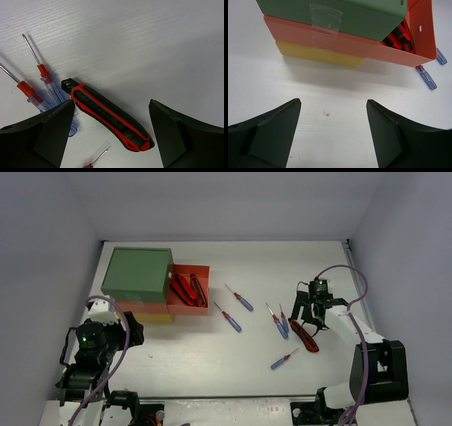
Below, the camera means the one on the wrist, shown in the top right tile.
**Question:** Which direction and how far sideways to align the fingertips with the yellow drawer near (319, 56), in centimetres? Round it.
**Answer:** Left: 4 centimetres.

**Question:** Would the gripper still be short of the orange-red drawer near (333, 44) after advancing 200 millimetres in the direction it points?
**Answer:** No.

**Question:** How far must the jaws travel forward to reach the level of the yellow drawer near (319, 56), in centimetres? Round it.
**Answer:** ~18 centimetres.

